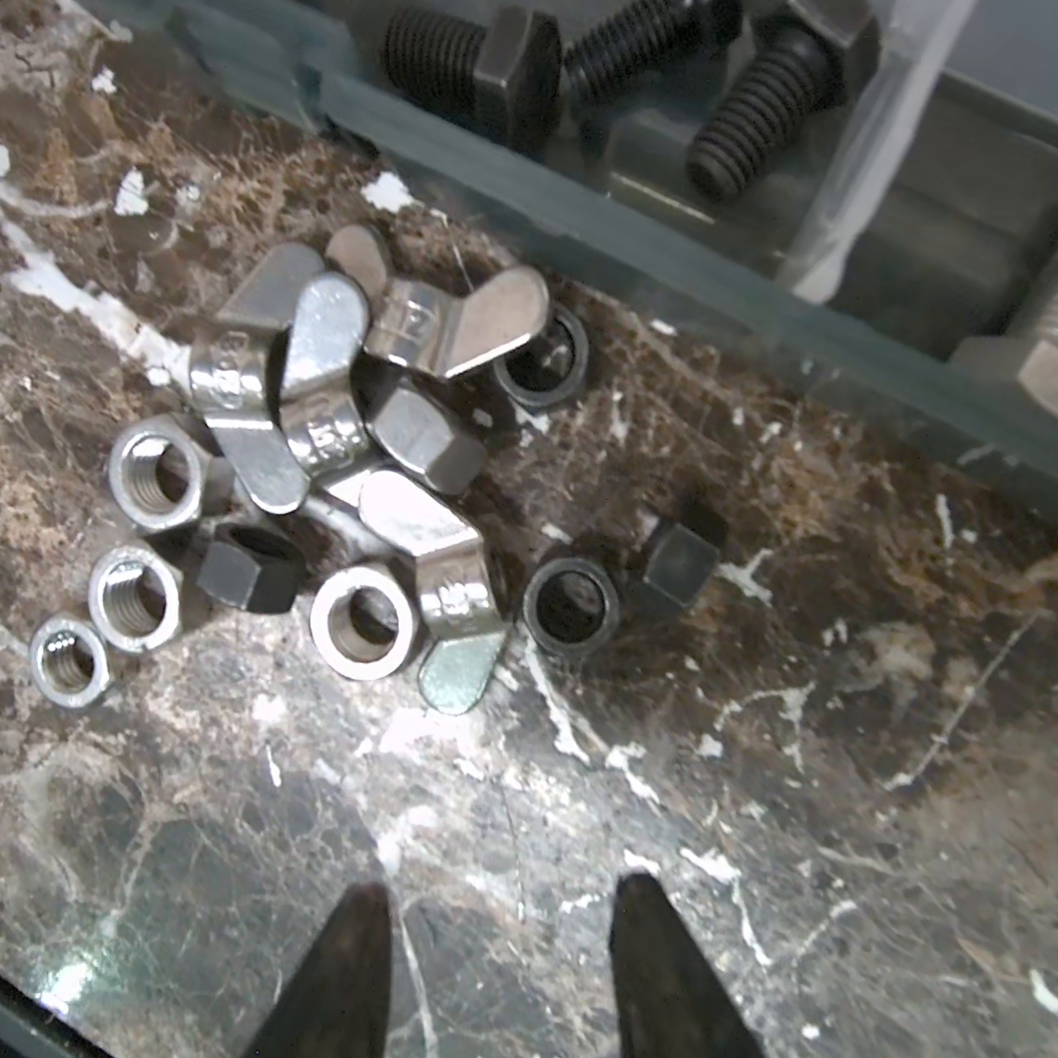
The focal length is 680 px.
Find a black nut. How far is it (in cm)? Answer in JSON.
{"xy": [253, 571], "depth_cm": 14.3}
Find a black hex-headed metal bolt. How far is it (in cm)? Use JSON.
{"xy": [815, 20], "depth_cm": 11.6}
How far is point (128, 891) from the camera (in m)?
0.18
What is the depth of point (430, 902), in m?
0.17
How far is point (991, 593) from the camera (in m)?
0.14
